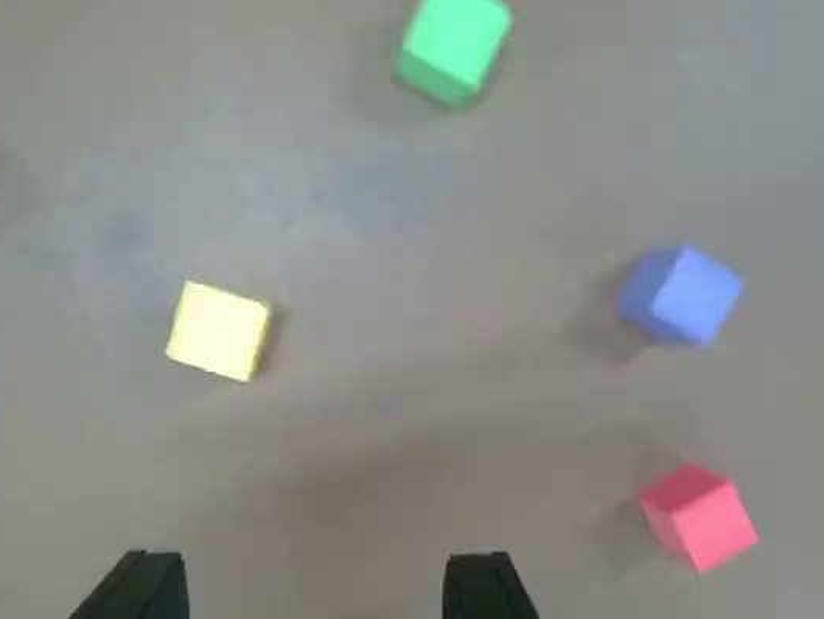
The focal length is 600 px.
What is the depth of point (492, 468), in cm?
54.9
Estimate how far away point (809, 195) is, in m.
0.54
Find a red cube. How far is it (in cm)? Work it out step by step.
Pixel: (700, 521)
Edge pixels: (657, 537), (739, 496)
Size in the image = √((739 − 657)² + (537 − 496)²) = 92 px
Actual size ≈ 8.2 cm
Distance from the camera = focal length × actual size ÷ size in the image = 600 × 8.2 ÷ 92 = 53.5 cm
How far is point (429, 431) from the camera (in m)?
0.54
